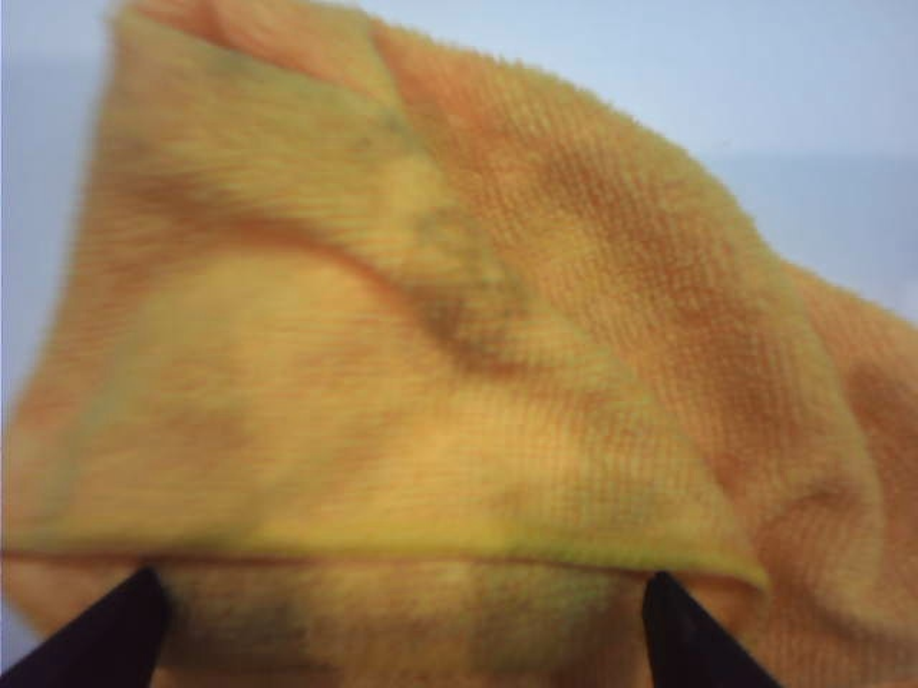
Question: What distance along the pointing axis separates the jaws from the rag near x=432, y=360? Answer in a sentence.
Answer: Counting only the direction the gripper points, the rag near x=432, y=360 is ahead of the jaw tips by 3cm.

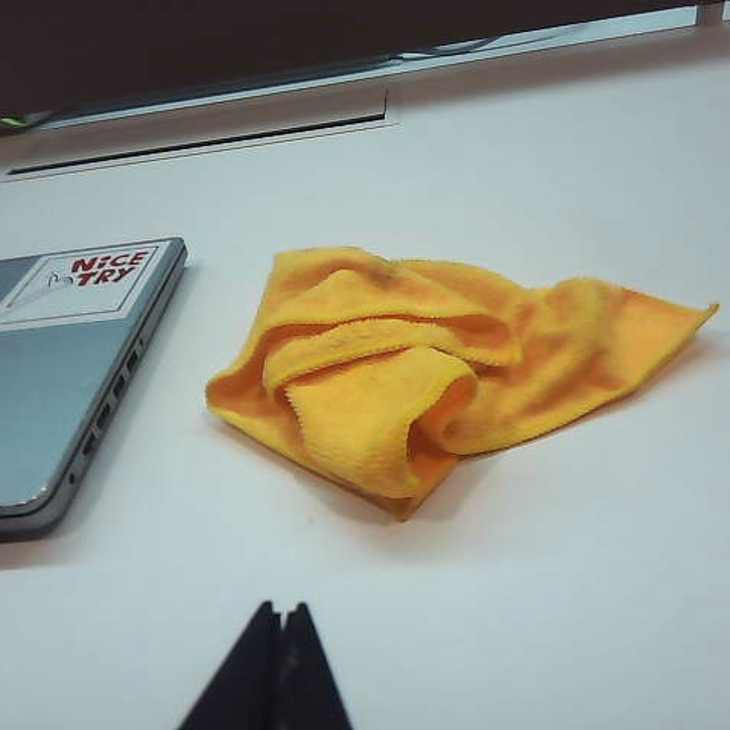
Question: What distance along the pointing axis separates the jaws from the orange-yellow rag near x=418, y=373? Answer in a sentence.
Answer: Counting only the direction the gripper points, the orange-yellow rag near x=418, y=373 is ahead of the jaw tips by 17cm.

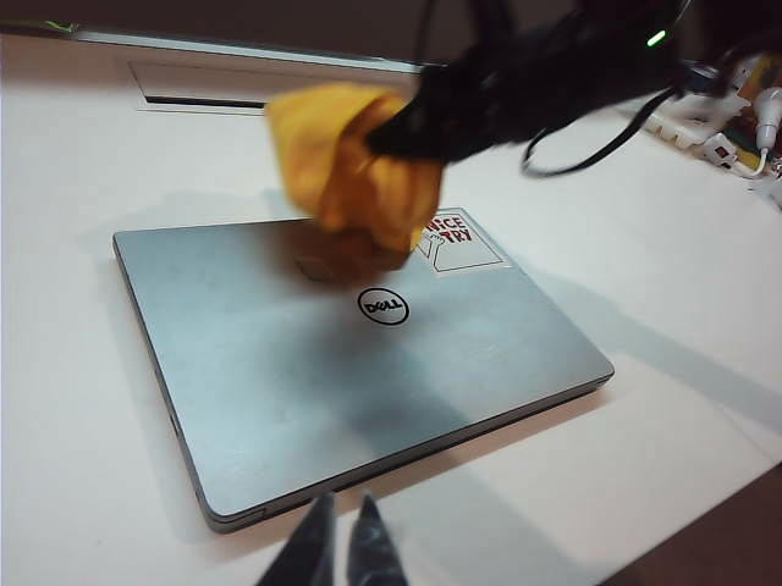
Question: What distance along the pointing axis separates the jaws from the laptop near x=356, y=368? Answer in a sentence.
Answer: Counting only the direction the gripper points, the laptop near x=356, y=368 is ahead of the jaw tips by 23cm.

